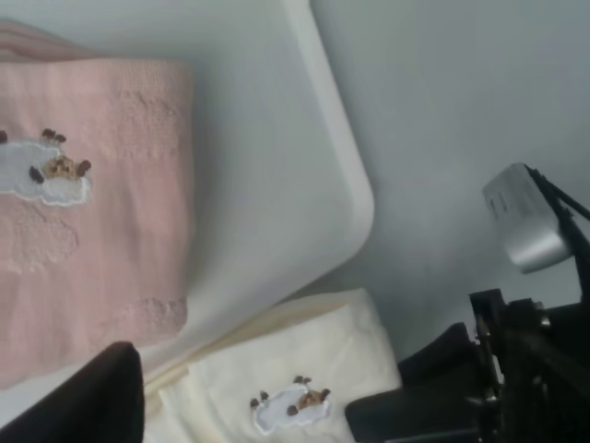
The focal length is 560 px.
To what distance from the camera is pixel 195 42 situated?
0.275 m

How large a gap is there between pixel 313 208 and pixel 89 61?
0.481 feet

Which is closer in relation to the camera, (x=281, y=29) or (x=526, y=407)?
(x=526, y=407)

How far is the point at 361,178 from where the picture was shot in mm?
333

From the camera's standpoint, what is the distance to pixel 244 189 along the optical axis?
29.2cm

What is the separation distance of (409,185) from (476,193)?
0.202 ft

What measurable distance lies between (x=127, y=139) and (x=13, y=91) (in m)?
0.042

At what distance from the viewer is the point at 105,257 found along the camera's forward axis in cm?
22.2

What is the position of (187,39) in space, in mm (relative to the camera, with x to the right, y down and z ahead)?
(-54, -90, 272)

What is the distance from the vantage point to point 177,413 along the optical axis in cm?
27.8

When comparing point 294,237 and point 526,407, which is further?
point 294,237

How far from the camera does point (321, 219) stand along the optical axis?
31.9 cm

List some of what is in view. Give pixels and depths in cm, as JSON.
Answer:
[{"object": "pink towel", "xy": [92, 193], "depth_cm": 21.6}, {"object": "cream towel", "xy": [305, 378], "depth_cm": 30.3}]

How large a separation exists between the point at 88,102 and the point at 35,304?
77 mm

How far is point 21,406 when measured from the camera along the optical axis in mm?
241

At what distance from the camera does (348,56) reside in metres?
0.326

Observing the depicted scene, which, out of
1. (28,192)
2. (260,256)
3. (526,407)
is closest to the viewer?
(526,407)

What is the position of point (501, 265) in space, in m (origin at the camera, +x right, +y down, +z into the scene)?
(0.144, 0.029, 0.404)
